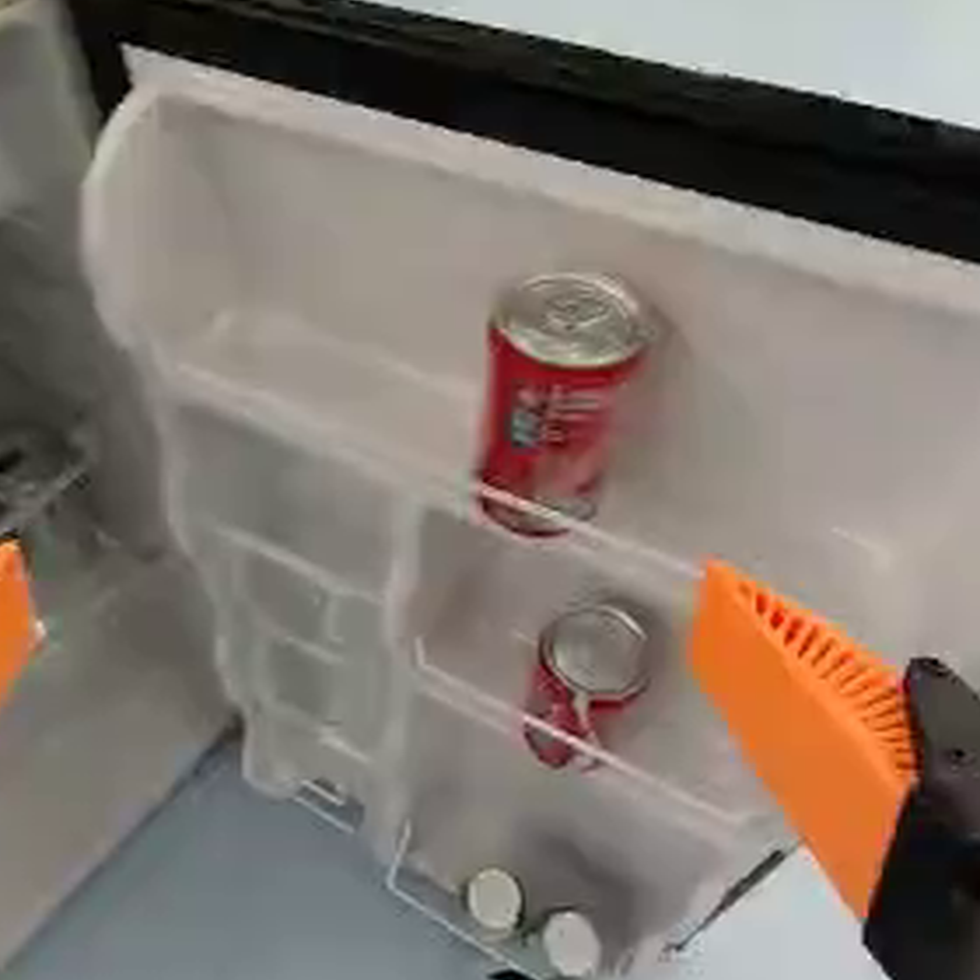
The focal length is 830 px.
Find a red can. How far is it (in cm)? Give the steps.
Pixel: (561, 397)
Opposite edges: (487, 378), (609, 421)
Size in the image = sqrt((609 - 487)^2 + (421 - 378)^2) = 129 px
Actual size: about 4.8 cm
Depth = focal length * actual size / size in the image = 830 * 4.8 / 129 = 30.9 cm
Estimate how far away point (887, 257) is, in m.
0.244
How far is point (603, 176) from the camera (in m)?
0.277
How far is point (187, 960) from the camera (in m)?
0.776
